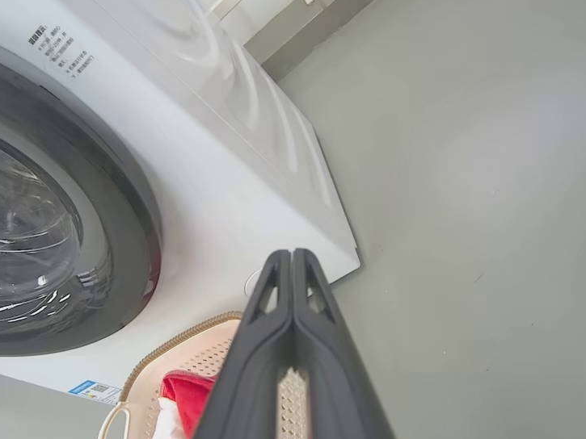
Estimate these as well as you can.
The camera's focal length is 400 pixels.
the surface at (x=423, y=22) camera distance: 36 inches.
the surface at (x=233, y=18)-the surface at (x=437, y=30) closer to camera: The surface at (x=437, y=30).
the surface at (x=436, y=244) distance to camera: 23 inches.
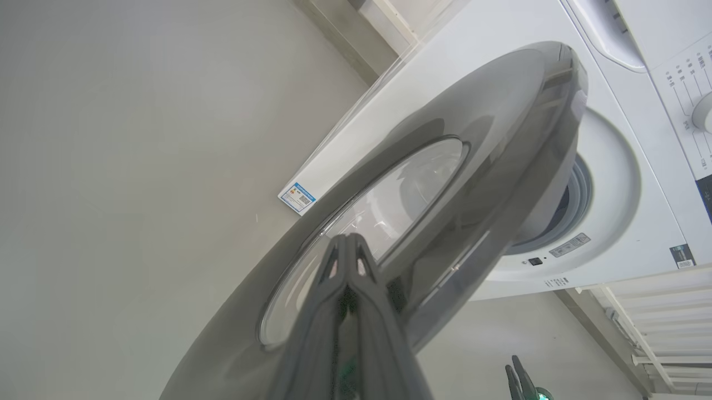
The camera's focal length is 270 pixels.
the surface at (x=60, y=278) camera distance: 18 inches.
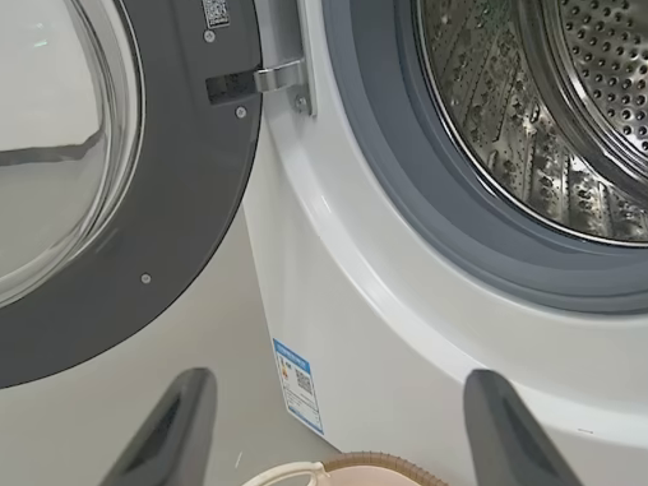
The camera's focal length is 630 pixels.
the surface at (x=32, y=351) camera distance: 19 inches.
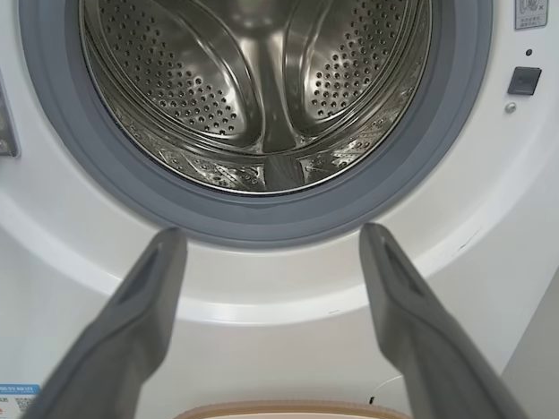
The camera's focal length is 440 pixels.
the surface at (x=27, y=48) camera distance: 12 inches.
